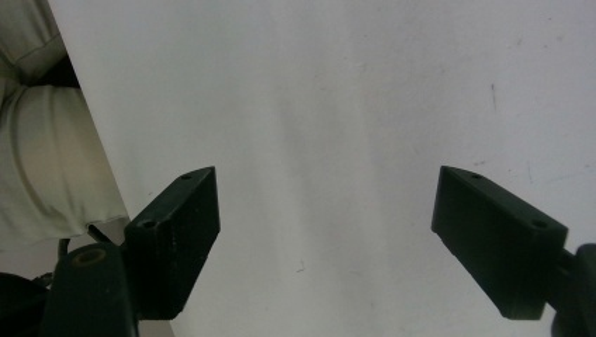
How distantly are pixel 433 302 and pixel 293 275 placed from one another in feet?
0.304

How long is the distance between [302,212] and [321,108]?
0.064 m

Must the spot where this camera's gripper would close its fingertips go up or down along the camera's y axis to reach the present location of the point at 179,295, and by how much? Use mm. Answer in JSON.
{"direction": "down", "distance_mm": 24}

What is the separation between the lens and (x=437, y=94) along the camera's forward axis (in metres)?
0.175

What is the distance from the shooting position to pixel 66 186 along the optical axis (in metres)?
0.306

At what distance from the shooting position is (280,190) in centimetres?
18.8

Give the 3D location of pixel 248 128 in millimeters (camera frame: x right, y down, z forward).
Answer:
(-29, -24, 183)

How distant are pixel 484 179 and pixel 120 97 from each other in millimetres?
192

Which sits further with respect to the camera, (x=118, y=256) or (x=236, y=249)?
(x=236, y=249)

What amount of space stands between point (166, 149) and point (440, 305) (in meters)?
0.201

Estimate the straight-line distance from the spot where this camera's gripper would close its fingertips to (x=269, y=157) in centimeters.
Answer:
7.8

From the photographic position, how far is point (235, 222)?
193mm

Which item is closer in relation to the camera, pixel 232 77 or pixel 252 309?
pixel 232 77

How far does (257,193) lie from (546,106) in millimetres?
175

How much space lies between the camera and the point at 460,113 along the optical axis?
0.577 feet

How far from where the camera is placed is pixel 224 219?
0.193 meters

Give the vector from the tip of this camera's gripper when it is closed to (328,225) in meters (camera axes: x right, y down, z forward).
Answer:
(0.010, 0.029, 0.079)

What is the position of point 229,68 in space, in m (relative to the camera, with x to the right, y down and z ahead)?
(-0.039, -0.058, 0.177)

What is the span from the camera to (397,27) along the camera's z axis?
16.9 centimetres

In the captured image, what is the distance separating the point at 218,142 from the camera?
0.607 ft

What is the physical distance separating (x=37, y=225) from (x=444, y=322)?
0.382m

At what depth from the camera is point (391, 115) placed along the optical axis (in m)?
0.178

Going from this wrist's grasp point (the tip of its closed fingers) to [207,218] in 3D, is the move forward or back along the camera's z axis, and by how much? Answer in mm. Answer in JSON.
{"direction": "back", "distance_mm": 18}

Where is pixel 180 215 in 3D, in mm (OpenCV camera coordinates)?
(-29, 12, 76)
